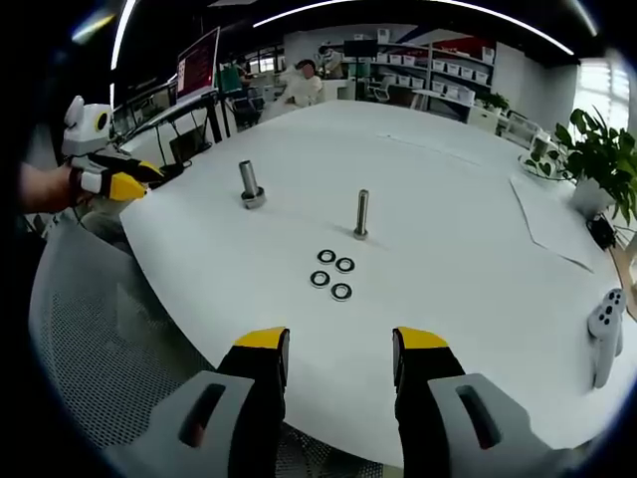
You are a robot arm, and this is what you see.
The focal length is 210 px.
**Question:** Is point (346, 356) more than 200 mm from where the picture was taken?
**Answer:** Nope.

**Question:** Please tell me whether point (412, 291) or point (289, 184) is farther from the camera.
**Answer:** I'd go with point (289, 184).

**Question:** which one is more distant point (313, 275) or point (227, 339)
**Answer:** Looks like point (313, 275).

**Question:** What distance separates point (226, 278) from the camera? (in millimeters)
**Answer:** About 205 mm from the camera.

